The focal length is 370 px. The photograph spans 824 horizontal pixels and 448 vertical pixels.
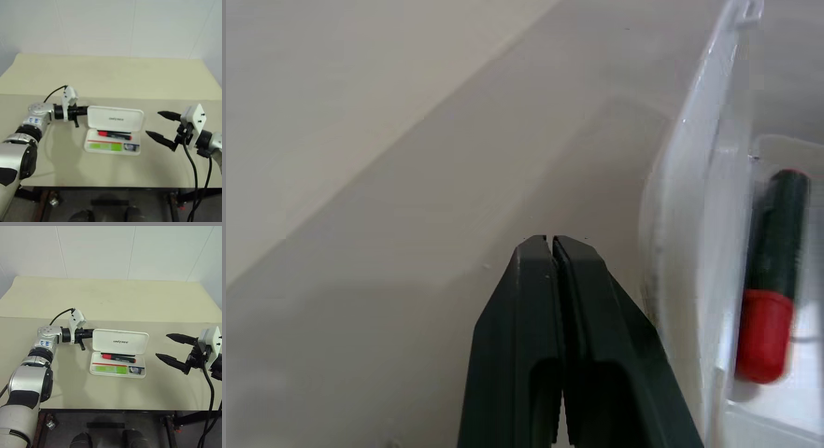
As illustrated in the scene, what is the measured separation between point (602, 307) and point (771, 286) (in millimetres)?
99

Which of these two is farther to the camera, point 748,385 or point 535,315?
point 748,385

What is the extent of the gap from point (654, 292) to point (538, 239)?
0.03 meters

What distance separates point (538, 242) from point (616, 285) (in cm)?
2.0

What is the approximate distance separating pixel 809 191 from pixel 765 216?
31 mm

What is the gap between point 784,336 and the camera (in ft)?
0.39

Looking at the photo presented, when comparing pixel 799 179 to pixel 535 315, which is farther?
pixel 799 179

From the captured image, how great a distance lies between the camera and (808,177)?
162mm

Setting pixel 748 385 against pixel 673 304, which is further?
pixel 748 385

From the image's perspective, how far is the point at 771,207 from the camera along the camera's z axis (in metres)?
0.15

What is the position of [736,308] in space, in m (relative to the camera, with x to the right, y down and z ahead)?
(0.076, 0.030, 0.131)

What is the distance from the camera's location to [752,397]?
0.394 feet

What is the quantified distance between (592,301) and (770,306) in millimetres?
94

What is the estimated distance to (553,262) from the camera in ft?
0.26

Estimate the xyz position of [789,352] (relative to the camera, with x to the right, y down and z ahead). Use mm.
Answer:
(94, 46, 130)

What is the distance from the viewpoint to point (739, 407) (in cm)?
11.9

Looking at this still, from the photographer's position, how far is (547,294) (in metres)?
0.07

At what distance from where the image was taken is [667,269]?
2.76 inches

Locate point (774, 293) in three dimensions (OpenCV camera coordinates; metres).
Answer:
(0.088, 0.024, 0.128)

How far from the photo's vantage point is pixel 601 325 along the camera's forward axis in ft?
0.20

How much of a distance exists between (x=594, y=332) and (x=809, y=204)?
15.6 centimetres
